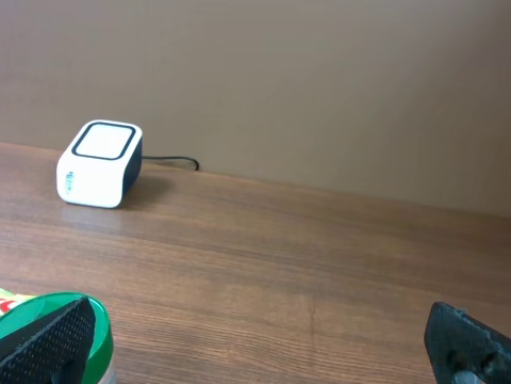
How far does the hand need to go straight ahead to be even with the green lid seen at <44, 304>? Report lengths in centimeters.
around 9 cm

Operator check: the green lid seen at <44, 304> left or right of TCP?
left

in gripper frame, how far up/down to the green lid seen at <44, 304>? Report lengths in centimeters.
8 cm down

